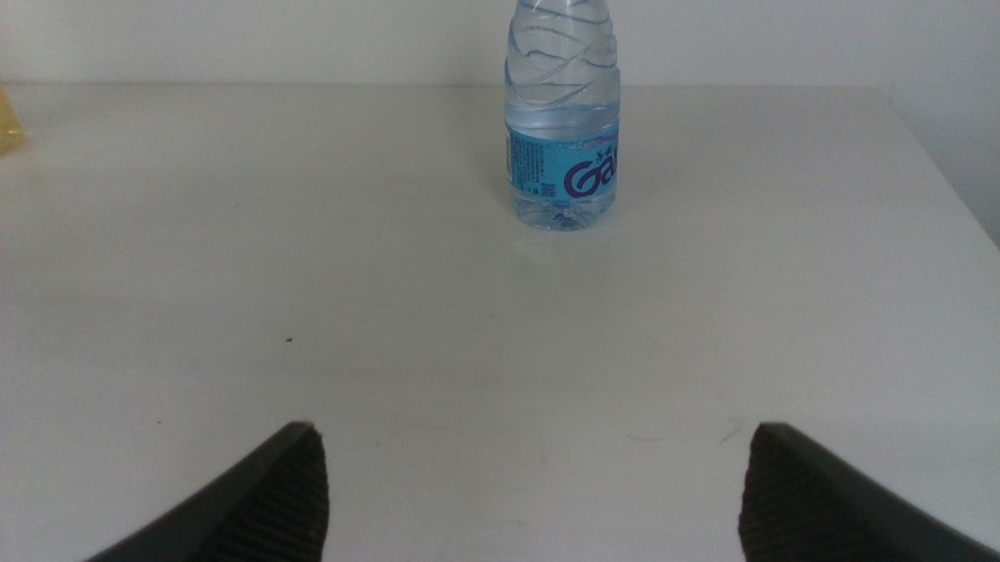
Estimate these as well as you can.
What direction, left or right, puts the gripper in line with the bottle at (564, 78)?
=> Right.
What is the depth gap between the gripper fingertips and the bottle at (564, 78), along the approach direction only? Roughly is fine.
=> 0.29 m.
